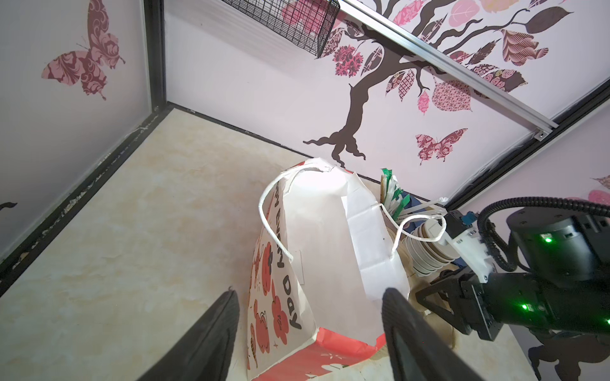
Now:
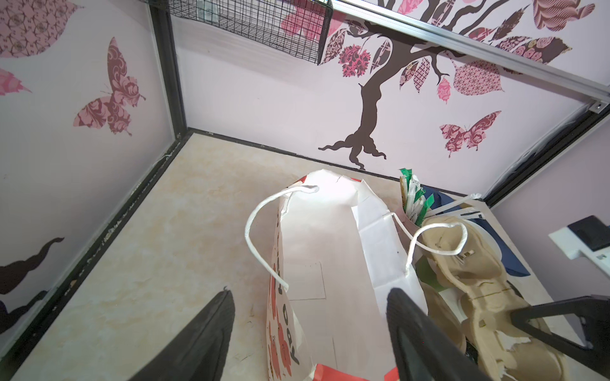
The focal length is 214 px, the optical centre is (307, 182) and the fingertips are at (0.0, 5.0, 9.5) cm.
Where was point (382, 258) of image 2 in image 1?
[369, 244]
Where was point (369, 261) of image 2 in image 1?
[356, 246]
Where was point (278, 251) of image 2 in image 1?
[278, 228]
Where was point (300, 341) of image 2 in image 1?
[304, 308]
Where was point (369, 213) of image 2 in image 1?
[358, 203]
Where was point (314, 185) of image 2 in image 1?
[317, 168]
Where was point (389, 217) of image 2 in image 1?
[377, 207]
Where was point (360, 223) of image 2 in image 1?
[349, 212]
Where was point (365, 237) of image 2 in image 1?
[353, 225]
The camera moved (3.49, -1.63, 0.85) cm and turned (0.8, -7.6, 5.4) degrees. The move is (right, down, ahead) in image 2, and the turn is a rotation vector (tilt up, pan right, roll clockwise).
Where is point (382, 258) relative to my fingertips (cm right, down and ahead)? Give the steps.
Same point in image 1: (369, 244)
Lens distortion: small
With the camera's turn undone = (369, 244) rotated by (-0.8, 7.6, -5.4) degrees = (408, 243)
Disparity in x = 408 - 382 = 26 px
Pixels from centre = 408 - 307 = 101 px
Depth = (focal length * move right - pixels from centre * move ahead) / disparity = (214 * 3.49 - 101 * 0.85) / 26 = (746.86 - 85.85) / 26 = 661.01 / 26 = 25.4 cm
Right of the camera: about 9.0 cm
Down from the camera: about 8.4 cm
From the fingertips = (right, down, depth) - fingertips = (9.0, 8.4, 25.4) - (0.0, 5.0, 9.5) = (9.0, 3.4, 15.9) cm
If I closed now, would that point be between the fingertips? no
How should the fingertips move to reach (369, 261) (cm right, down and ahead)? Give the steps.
Same point in image 1: (356, 246)
Lens distortion: small
With the camera's turn undone = (356, 246) rotated by (-0.8, 7.6, -5.4) degrees = (394, 246)
Disparity in x = 394 - 369 = 25 px
Pixels from centre = 394 - 307 = 87 px
Depth = (focal length * move right - pixels from centre * move ahead) / disparity = (214 * 3.49 - 87 * 0.85) / 25 = (746.86 - 73.95) / 25 = 672.91 / 25 = 26.9 cm
Right of the camera: about 7.9 cm
Down from the camera: about 9.3 cm
From the fingertips = (right, down, depth) - fingertips = (7.9, 9.3, 26.9) - (0.0, 5.0, 9.5) = (7.9, 4.3, 17.4) cm
If I closed now, would that point be between the fingertips? no
